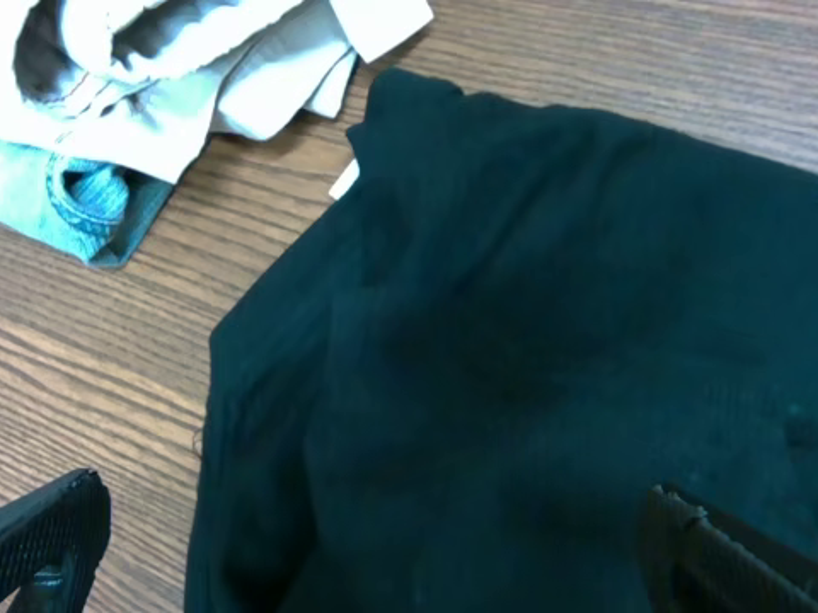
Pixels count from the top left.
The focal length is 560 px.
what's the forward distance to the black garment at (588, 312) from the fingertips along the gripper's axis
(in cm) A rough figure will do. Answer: 11 cm
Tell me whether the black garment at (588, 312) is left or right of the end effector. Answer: right
